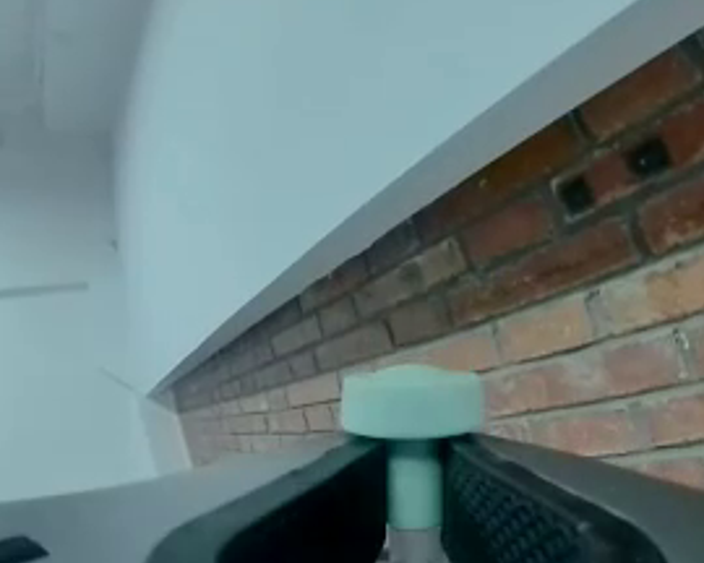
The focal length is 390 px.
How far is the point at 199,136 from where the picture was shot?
2.504ft

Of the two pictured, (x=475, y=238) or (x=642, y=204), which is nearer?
(x=642, y=204)

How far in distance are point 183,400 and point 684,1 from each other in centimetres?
216.1

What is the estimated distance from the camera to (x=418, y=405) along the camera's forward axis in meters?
0.098

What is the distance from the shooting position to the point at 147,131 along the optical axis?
128.2 cm

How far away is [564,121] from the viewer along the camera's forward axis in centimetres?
32.1

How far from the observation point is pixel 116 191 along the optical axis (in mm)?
2287

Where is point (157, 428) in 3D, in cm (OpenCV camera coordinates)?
(-109.4, 82.5, 211.0)

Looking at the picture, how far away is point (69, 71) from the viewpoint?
1.847m

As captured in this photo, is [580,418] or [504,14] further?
[580,418]

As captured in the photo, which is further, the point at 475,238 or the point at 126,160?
the point at 126,160

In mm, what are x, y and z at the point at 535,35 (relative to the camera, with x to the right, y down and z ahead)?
(112, -155, 201)

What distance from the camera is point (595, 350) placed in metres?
0.329

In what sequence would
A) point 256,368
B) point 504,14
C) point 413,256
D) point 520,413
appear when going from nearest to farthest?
point 504,14 → point 520,413 → point 413,256 → point 256,368

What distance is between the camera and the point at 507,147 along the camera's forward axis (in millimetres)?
320

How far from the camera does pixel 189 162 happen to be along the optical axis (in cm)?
83.9

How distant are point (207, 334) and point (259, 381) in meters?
0.245

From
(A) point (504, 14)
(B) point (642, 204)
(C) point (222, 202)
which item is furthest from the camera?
(C) point (222, 202)

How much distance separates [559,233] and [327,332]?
459 mm

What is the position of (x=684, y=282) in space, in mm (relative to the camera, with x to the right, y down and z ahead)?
(271, 6, 256)

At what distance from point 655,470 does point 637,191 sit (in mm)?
262

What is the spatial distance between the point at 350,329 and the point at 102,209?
242.0 cm

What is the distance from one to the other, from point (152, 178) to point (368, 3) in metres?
1.115
